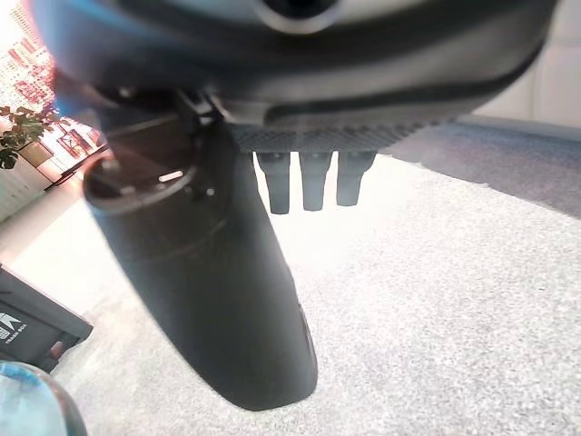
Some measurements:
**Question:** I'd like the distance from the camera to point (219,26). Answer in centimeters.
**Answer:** Somewhere near 4.0cm.

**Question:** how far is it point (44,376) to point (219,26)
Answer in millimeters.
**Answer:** About 315mm apart.

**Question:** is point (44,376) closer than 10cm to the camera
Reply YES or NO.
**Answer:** NO.

